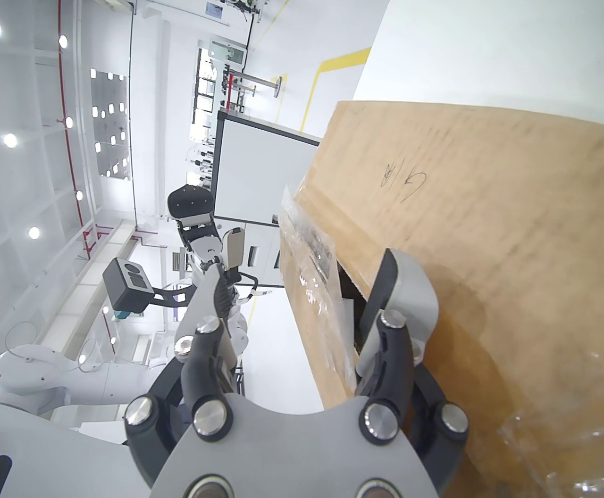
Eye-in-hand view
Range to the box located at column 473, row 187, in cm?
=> Approx. 11.1 cm.
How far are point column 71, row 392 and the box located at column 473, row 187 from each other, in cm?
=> Approx. 71.0 cm.
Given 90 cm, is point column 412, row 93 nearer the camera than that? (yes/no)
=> Yes.
